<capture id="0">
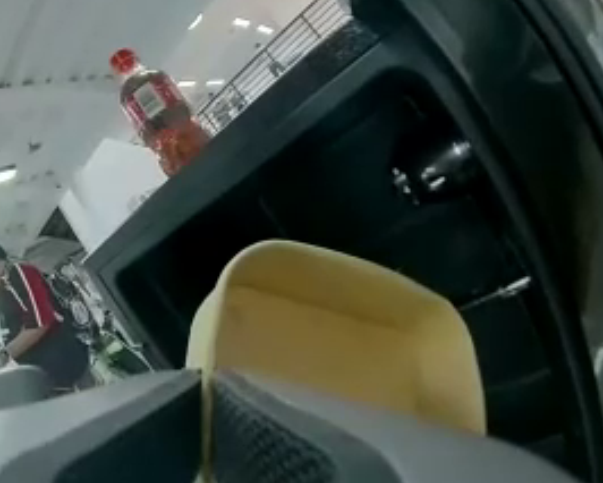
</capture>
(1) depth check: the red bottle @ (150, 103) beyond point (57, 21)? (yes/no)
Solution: No
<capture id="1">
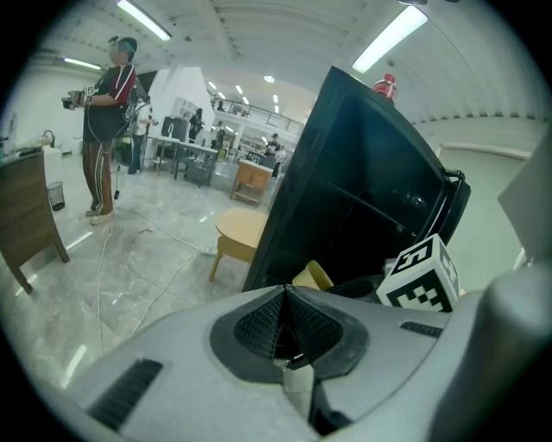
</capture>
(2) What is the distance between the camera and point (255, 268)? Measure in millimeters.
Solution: 248
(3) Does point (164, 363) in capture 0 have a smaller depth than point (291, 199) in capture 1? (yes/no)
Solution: No
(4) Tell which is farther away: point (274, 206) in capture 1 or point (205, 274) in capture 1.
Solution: point (205, 274) in capture 1
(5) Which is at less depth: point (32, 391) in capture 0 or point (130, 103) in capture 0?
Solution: point (32, 391) in capture 0
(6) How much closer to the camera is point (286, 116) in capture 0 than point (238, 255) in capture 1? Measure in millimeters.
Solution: 503
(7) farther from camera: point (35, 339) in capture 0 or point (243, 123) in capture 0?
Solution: point (35, 339) in capture 0
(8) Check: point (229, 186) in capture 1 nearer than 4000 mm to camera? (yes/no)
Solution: Yes
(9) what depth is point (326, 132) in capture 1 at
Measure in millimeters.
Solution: 154
